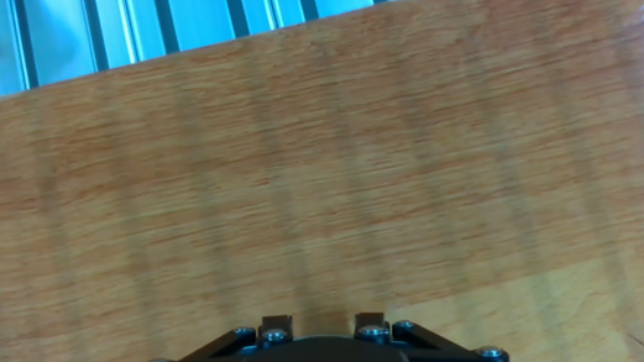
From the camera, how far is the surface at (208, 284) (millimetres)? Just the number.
295
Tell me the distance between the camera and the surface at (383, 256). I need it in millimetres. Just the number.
295
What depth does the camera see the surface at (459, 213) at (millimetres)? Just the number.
298
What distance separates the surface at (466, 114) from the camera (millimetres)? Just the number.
304
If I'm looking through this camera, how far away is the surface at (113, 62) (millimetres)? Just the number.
315
